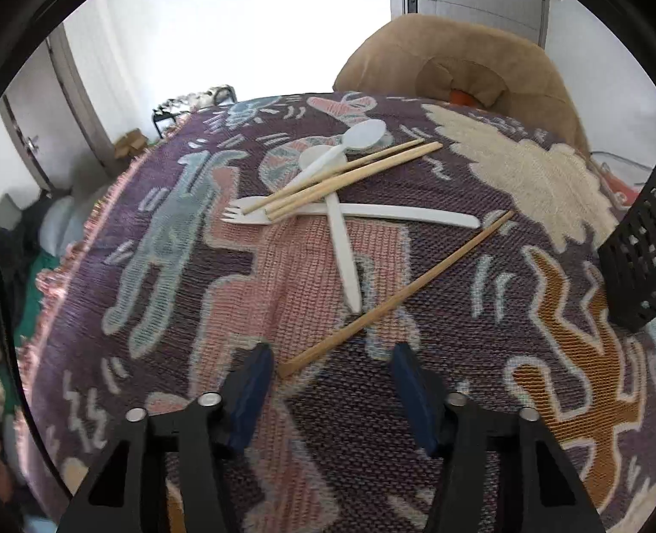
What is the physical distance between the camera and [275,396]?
0.372 feet

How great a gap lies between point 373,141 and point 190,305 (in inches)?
7.75

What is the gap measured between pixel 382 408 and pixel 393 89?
0.590 metres

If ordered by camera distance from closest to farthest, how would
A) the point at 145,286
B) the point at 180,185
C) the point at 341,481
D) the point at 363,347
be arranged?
the point at 341,481 → the point at 363,347 → the point at 145,286 → the point at 180,185

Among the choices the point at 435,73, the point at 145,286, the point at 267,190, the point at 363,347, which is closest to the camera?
the point at 363,347

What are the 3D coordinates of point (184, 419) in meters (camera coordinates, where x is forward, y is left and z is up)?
(0.061, 0.044, -0.046)

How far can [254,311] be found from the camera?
0.140 metres

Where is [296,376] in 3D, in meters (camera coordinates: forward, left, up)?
(0.119, 0.015, -0.053)

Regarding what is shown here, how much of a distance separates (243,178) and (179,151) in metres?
0.152

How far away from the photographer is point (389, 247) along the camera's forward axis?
0.519ft

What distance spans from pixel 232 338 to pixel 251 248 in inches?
2.42

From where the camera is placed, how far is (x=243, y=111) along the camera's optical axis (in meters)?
0.331

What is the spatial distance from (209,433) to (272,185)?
0.186m

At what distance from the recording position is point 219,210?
19.4 cm

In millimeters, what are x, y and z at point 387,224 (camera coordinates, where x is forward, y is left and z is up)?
(170, -39, 28)

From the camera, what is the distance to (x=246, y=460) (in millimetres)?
95

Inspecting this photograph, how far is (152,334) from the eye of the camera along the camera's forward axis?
13.6cm

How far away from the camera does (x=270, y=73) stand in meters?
1.303

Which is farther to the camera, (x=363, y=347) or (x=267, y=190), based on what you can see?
(x=267, y=190)

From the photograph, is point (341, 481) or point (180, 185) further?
point (180, 185)

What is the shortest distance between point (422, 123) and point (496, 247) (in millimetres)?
188

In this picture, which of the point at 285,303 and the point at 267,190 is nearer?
the point at 285,303

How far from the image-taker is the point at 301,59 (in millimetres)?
1206
